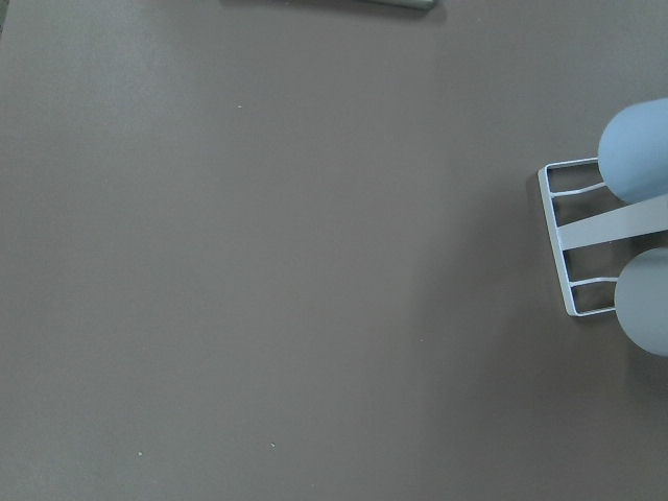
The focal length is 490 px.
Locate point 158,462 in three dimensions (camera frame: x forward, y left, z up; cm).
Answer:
(39.5, 14.4, -17.1)

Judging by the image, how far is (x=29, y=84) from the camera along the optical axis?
42.6cm

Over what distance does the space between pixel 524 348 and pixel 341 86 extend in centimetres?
27.9

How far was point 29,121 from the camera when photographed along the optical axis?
16.64 inches

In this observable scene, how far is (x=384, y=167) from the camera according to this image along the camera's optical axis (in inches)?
16.86

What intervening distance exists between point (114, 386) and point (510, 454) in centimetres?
33.3

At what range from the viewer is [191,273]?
1.353ft

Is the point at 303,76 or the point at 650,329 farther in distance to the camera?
the point at 303,76

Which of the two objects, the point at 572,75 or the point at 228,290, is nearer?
the point at 228,290

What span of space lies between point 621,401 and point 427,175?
25.4 centimetres

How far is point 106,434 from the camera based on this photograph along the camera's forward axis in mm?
396

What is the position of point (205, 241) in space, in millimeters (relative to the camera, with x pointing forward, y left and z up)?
(416, 111, 10)

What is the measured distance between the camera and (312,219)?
42.1cm

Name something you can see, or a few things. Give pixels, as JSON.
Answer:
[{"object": "white wire rack", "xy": [605, 225]}]

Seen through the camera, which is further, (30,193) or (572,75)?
(572,75)

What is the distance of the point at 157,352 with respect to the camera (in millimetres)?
404

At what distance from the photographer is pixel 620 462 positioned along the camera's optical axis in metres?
0.406

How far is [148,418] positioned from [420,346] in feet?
0.762
